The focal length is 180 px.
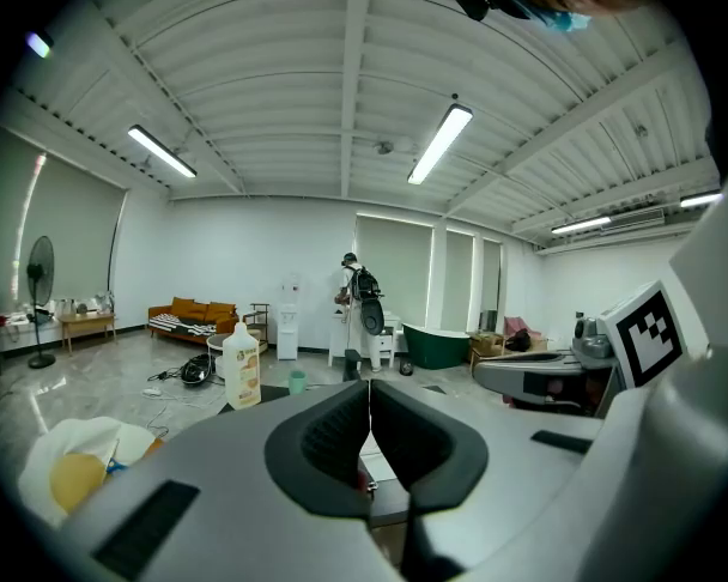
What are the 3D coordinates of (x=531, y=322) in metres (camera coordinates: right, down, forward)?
(4.559, 0.870, 3.849)

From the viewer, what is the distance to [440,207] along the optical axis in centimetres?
330.9

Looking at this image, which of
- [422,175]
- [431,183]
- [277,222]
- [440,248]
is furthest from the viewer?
[440,248]

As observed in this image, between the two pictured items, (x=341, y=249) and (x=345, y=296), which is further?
(x=341, y=249)

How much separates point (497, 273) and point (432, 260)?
1.926 m

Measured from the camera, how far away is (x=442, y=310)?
3.592 metres

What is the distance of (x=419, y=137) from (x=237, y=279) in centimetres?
355.9

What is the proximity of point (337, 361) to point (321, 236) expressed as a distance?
2.183 metres

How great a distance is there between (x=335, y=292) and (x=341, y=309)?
46.4cm

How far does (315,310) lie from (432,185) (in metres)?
2.988

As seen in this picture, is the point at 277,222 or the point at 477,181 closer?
the point at 477,181

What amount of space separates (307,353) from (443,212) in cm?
375.9

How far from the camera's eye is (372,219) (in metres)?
3.408

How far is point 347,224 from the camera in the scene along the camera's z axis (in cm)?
325.9

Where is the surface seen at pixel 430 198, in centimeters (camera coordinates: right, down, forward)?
(128.3, -181.2, 318.0)

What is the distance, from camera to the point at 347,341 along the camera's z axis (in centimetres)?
274.6

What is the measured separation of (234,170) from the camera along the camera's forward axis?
93.28 inches

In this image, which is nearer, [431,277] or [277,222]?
[277,222]

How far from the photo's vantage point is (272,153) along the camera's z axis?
2087 millimetres

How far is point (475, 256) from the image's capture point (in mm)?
3719

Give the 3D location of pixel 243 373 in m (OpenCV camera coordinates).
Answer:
(-0.373, 0.253, 0.476)

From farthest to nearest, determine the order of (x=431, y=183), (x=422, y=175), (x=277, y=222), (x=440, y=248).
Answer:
(x=440, y=248) → (x=277, y=222) → (x=431, y=183) → (x=422, y=175)

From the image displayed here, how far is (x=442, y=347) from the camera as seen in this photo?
2.816 meters
